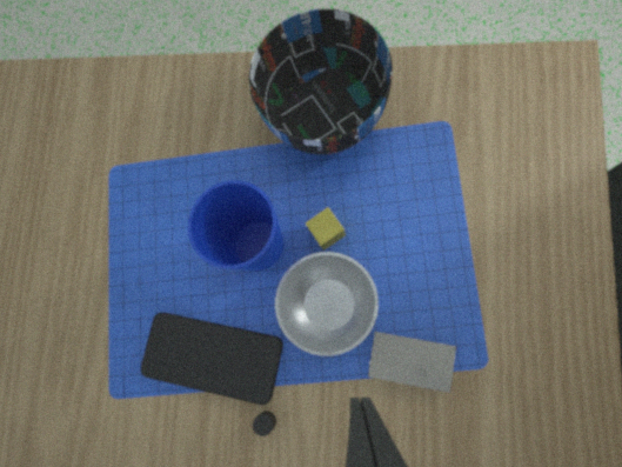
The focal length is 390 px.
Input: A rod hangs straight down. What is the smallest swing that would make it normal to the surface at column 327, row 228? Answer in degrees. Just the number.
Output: 0
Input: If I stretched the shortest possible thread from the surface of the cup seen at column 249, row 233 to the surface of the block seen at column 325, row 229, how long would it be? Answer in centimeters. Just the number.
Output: 2.5
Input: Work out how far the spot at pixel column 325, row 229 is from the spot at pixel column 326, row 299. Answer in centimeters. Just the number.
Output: 7.1
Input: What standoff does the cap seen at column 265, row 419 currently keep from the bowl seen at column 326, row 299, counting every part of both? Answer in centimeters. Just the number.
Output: 7.5
